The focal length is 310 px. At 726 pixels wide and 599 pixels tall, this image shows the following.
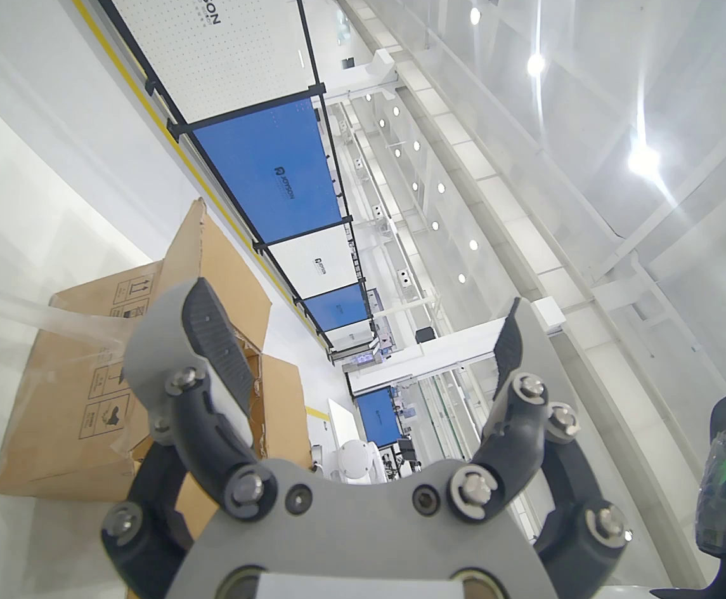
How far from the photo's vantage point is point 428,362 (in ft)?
17.839

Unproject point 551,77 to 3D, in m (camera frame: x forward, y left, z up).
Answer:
(3.748, -2.513, 2.958)

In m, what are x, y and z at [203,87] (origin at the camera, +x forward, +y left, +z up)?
(1.930, 1.090, 1.442)

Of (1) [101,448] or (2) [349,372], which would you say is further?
(2) [349,372]

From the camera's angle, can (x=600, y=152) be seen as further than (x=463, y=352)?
No

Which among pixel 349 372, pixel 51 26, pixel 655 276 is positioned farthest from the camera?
pixel 349 372

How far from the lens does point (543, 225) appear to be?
4.817m

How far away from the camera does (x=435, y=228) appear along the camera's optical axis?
679.1 cm

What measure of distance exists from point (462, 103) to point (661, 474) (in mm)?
6570

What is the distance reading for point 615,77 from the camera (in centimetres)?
297.6

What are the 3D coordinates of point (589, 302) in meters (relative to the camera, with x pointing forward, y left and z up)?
(4.515, -3.435, -0.049)

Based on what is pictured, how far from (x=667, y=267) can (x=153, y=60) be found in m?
5.199

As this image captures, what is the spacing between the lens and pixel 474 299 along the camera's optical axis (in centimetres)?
624.2

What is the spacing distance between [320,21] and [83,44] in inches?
275.51

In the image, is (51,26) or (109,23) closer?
(51,26)

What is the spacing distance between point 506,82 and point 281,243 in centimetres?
432.6

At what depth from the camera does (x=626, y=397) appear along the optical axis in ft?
12.888

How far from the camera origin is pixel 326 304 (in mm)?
4515

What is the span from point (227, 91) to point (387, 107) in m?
6.195

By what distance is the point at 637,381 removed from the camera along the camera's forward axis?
3983 mm

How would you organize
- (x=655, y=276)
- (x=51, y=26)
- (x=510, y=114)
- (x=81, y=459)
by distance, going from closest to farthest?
(x=81, y=459) < (x=51, y=26) < (x=655, y=276) < (x=510, y=114)

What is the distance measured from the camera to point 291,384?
0.674 meters

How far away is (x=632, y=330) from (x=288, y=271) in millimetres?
4633
